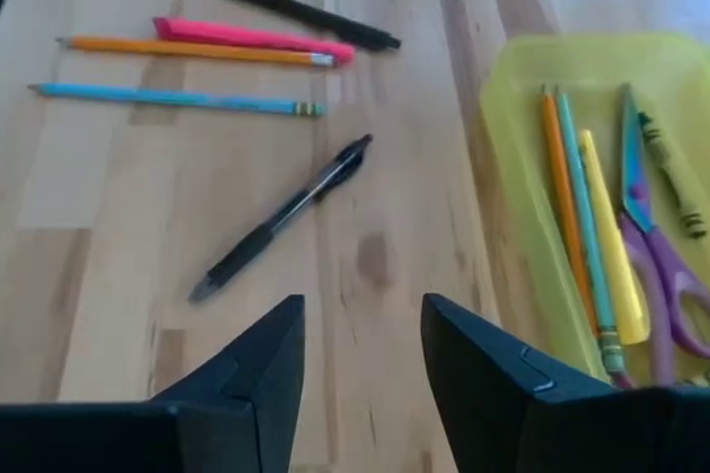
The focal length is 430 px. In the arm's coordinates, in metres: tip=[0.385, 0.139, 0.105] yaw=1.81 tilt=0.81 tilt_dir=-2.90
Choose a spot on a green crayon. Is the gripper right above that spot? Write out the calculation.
Green crayon: pixel (673, 174)
Going straight down, the gripper lands at: (347, 373)
Gap right in the picture ≈ 0.205 m
Gap up in the picture ≈ 0.118 m
Picture right, in the arm's axes = (cos(yaw), sin(yaw)) = (cos(1.81), sin(1.81)) = (-0.237, 0.972)
Picture up, in the arm's axes = (-sin(yaw), cos(yaw)) = (-0.972, -0.237)
Move = gap right × picture right + gap up × picture up = 0.205 × (-0.237, 0.972) + 0.118 × (-0.972, -0.237) = (-0.163, 0.171) m
Target = tip + move = (0.385, 0.139) + (-0.163, 0.171) = (0.222, 0.310) m
Distance to move = √((-0.163)² + 0.171²) = 0.236 m
Lined up (within 0.02 m)? 0.236 ≥ 0.02, so no
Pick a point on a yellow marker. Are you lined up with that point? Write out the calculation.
Yellow marker: pixel (612, 237)
Going straight down, the gripper lands at: (347, 373)
Gap right in the picture ≈ 0.143 m
Gap up in the picture ≈ 0.068 m
Picture right, in the arm's axes = (cos(yaw), sin(yaw)) = (cos(1.81), sin(1.81)) = (-0.237, 0.972)
Picture up, in the arm's axes = (-sin(yaw), cos(yaw)) = (-0.972, -0.237)
Move = gap right × picture right + gap up × picture up = 0.143 × (-0.237, 0.972) + 0.068 × (-0.972, -0.237) = (-0.100, 0.123) m
Target = tip + move = (0.385, 0.139) + (-0.100, 0.123) = (0.285, 0.262) m
Distance to move = √((-0.100)² + 0.123²) = 0.159 m
Lined up (within 0.02 m)? 0.159 ≥ 0.02, so no
